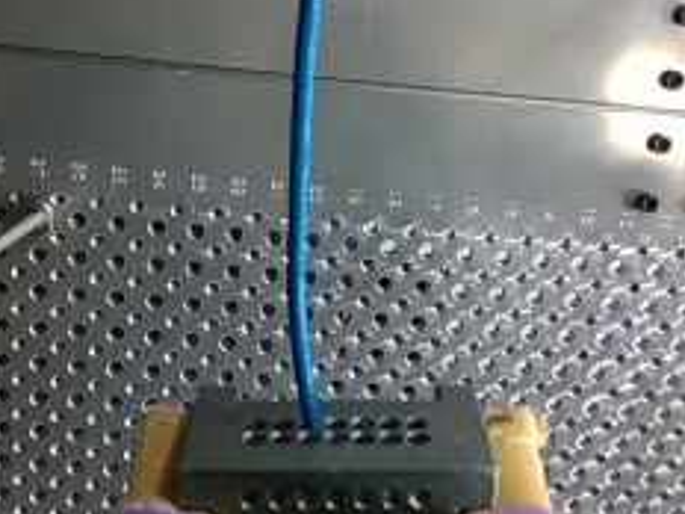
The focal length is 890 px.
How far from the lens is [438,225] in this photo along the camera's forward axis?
0.459 m

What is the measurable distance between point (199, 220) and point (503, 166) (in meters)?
0.156

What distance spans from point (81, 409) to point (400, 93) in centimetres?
23.8

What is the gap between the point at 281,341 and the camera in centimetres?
47.2

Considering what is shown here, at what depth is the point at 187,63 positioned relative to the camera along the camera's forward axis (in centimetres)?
43.5

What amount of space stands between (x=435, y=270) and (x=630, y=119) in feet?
0.396

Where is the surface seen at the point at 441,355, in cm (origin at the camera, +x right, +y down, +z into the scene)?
(5.3, 5.3, 47.7)

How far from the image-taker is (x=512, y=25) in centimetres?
43.5

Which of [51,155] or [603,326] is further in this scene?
[603,326]

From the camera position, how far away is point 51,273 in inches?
18.07

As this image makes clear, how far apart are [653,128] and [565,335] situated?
0.114 meters

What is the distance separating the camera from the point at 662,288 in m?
0.470

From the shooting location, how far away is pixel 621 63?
1.447 feet

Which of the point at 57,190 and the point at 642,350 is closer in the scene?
the point at 57,190

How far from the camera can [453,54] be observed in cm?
43.7

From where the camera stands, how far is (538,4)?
43.3cm

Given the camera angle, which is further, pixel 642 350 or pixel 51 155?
pixel 642 350

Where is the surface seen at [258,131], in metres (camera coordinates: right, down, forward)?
(-0.042, -0.062, 0.444)

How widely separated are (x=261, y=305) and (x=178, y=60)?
0.425 feet

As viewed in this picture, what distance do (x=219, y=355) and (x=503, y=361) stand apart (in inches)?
6.01

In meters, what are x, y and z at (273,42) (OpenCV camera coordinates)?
(-0.033, -0.102, 0.433)
